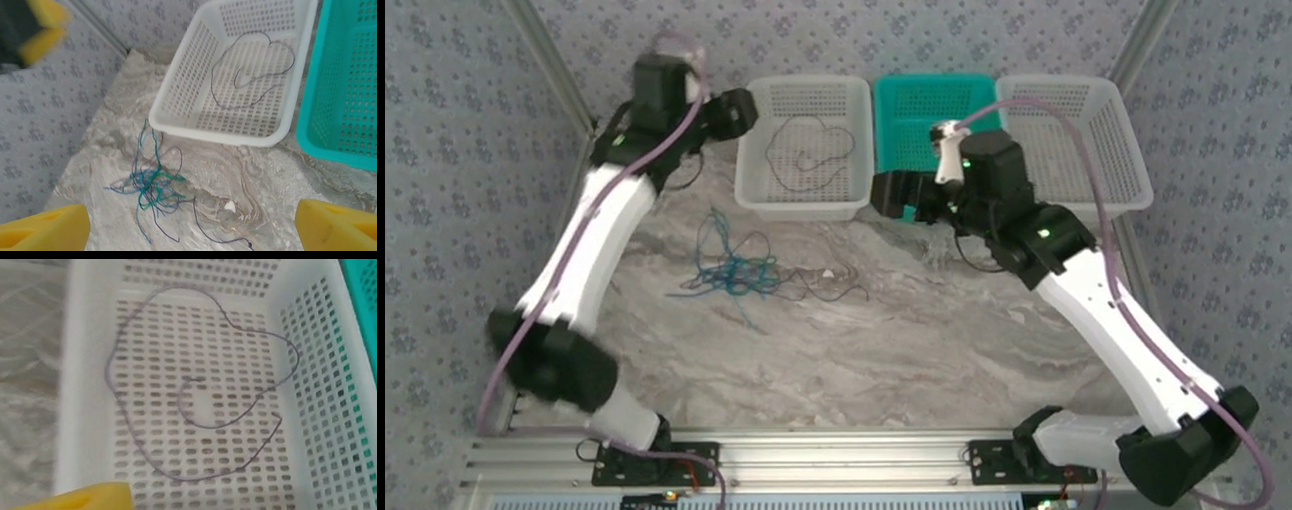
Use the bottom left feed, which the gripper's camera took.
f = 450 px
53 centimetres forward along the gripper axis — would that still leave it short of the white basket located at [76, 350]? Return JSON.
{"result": false}

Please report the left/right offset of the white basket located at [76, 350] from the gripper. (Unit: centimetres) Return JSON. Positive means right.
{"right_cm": -13.5}

